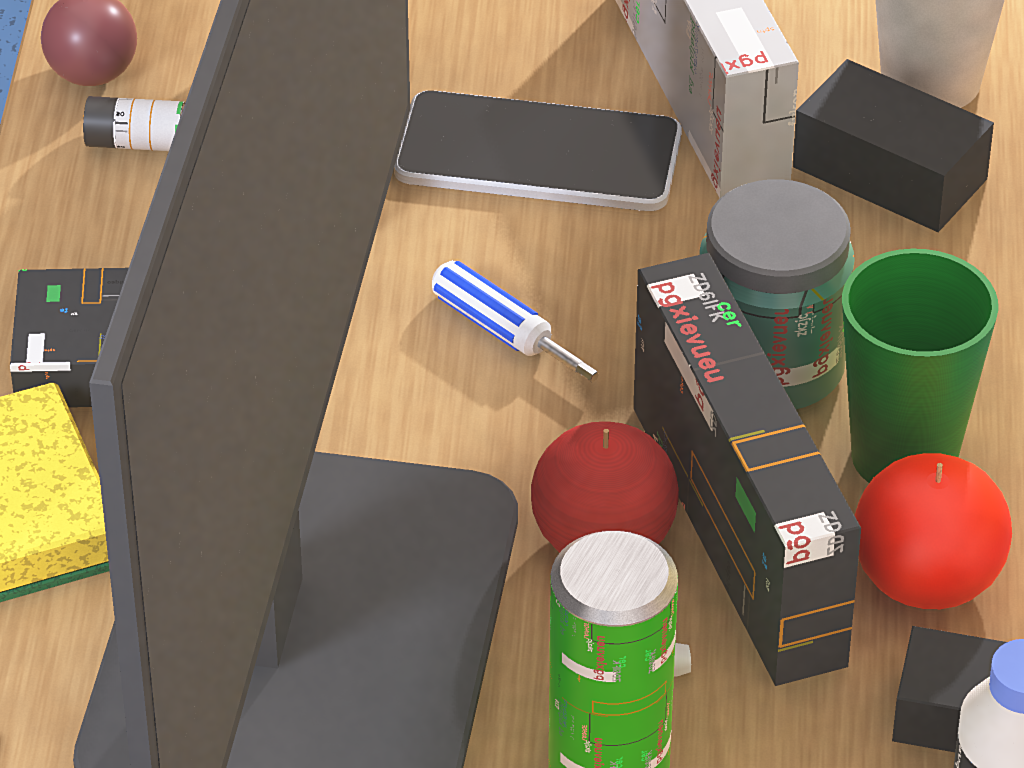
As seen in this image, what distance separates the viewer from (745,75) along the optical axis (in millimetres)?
1921

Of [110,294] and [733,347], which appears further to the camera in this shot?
[110,294]

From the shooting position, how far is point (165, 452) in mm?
1386

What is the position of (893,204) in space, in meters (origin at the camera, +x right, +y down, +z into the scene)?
(0.193, -0.091, 1.965)

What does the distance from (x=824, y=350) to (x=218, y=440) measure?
1.458 ft

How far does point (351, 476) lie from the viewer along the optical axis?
1.823 metres

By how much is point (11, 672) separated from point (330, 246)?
0.248m

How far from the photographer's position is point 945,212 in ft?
6.410

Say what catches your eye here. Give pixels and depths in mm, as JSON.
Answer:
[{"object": "can", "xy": [612, 653], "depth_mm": 1609}, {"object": "block", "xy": [892, 145], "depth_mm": 1946}]

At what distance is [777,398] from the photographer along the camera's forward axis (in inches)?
68.56

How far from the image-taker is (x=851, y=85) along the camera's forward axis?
1.979 metres

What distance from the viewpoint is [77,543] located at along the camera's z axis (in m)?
1.771

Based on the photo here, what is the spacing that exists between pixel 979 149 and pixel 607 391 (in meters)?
0.239

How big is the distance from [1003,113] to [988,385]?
20.3 centimetres

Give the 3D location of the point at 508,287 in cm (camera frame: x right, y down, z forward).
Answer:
(-0.2, -4.8, 192.9)

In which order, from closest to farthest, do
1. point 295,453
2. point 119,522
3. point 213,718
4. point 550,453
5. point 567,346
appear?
point 119,522, point 213,718, point 295,453, point 550,453, point 567,346

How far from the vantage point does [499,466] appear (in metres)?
1.841

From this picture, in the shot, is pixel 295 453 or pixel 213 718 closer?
pixel 213 718
